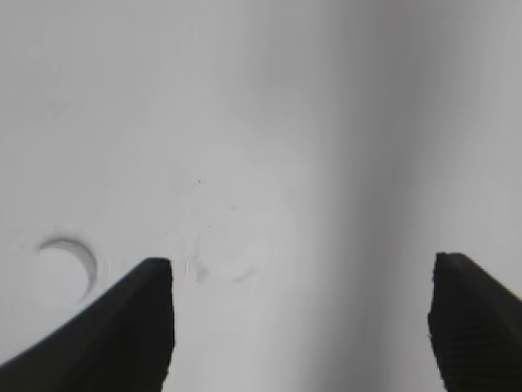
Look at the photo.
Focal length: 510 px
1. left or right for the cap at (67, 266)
left
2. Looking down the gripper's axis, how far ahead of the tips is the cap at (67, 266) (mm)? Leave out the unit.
171
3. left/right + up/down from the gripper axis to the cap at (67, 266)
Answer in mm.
left: 142, down: 102
